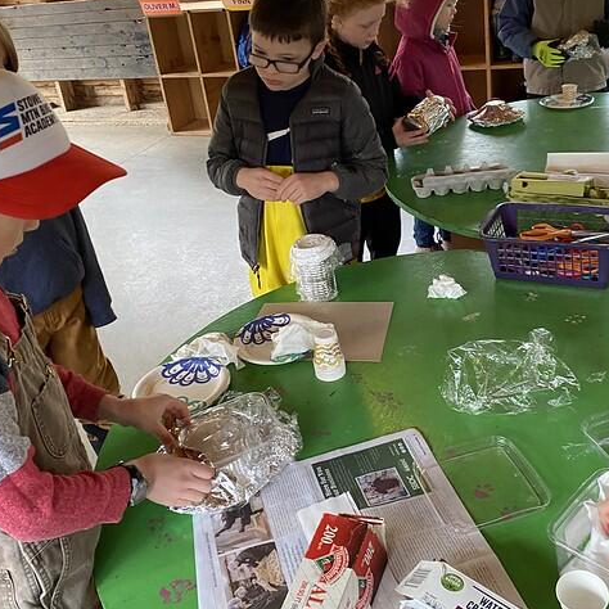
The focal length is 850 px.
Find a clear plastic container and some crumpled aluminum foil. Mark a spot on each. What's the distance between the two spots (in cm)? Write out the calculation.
Clear plastic container: at (494, 479), depth ~ 122.6 cm
Crumpled aluminum foil: at (239, 447), depth ~ 129.3 cm
Gap in the image plane ~ 37.1 cm
Depth gap = 129.3 - 122.6 = 6.7 cm
Distance = sqrt(gap in the image plane**2 + depth gap**2) = sqrt(37.1**2 + 6.7**2) = 37.7 cm
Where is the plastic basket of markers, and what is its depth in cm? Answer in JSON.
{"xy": [562, 244], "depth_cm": 158.6}
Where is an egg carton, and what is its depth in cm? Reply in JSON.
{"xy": [461, 179], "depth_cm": 206.0}
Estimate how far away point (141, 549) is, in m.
1.215
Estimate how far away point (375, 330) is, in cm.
156.8
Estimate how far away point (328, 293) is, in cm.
169.6
